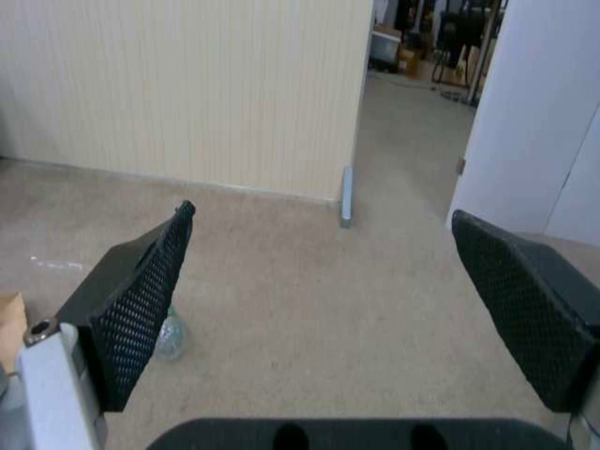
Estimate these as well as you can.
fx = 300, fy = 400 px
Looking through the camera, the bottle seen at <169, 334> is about 58 centimetres away.
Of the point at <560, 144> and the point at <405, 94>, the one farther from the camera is the point at <405, 94>.
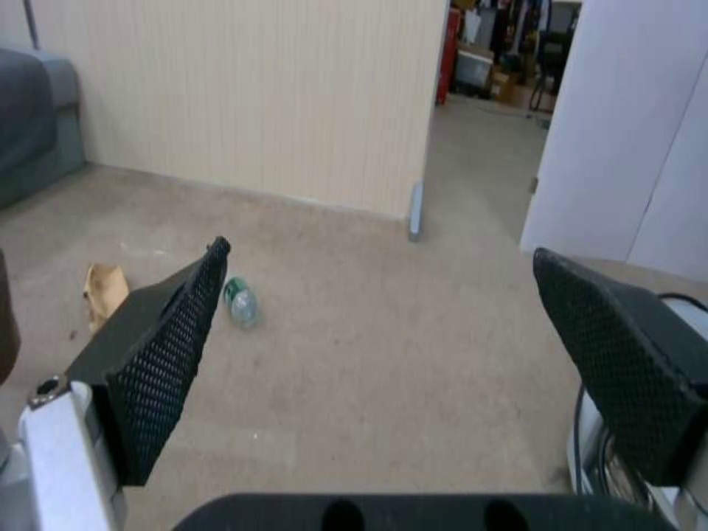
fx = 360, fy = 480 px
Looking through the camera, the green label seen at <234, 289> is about 79 centimetres away.
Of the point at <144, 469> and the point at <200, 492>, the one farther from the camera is the point at <200, 492>.
